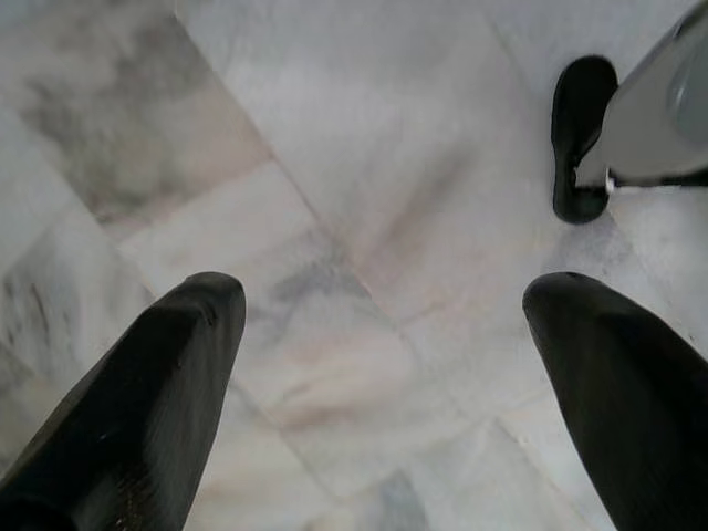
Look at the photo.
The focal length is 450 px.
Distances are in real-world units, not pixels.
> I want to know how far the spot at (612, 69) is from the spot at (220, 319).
58.5 cm
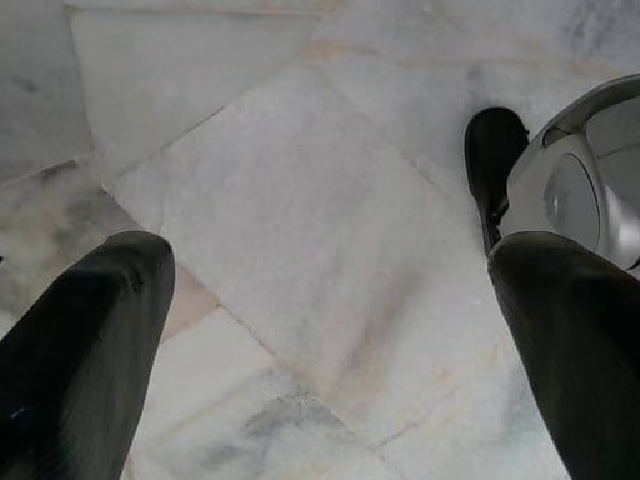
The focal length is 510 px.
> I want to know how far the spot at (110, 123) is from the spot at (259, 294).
29.6 cm
